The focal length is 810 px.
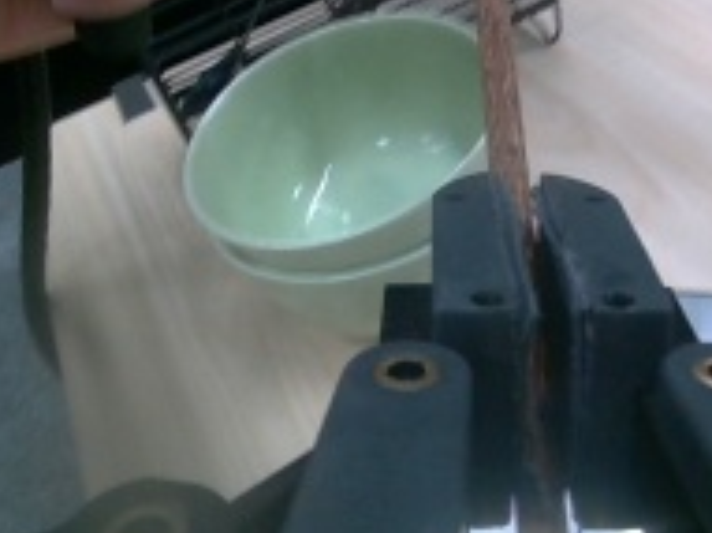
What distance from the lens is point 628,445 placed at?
3.08 inches

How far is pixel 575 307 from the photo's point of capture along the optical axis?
0.253 ft

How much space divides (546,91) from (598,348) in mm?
348

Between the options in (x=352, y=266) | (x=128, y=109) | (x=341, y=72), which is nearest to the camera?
(x=352, y=266)

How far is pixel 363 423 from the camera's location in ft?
0.218

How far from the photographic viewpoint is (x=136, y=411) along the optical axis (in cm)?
34.3

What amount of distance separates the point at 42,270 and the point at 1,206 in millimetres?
1368

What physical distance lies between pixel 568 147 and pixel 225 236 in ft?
0.585

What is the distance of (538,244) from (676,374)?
0.034 meters

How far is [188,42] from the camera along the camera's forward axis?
0.440 metres

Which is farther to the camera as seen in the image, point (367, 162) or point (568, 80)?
point (568, 80)

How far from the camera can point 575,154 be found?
0.365 meters

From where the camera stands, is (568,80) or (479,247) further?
(568,80)

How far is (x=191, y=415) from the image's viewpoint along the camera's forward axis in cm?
33.2

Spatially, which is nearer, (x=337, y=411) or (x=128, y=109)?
(x=337, y=411)

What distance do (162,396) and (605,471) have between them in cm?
28.4

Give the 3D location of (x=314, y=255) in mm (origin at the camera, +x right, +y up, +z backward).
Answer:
(-12, 4, -258)

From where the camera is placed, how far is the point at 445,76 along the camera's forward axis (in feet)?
1.035

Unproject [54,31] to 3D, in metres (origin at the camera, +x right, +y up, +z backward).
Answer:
(-0.099, 0.078, -0.274)

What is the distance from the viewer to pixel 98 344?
1.231 feet

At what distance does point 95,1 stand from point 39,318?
7.67 inches

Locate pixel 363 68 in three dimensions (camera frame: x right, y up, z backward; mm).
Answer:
(4, 83, -336)

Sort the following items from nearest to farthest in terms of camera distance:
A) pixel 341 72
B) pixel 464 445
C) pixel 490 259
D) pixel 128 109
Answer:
1. pixel 464 445
2. pixel 490 259
3. pixel 341 72
4. pixel 128 109
